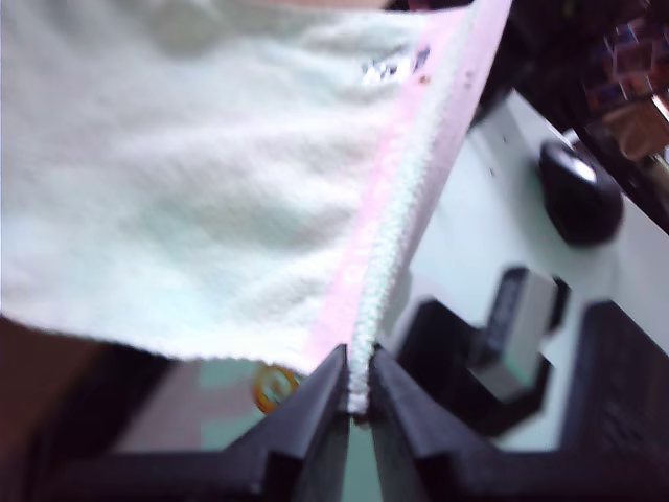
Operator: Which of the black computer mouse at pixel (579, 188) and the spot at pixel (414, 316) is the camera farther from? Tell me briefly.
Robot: Probably the black computer mouse at pixel (579, 188).
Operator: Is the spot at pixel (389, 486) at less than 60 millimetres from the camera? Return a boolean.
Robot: false
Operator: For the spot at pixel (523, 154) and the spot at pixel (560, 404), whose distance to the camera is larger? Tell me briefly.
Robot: The farther one is the spot at pixel (523, 154).
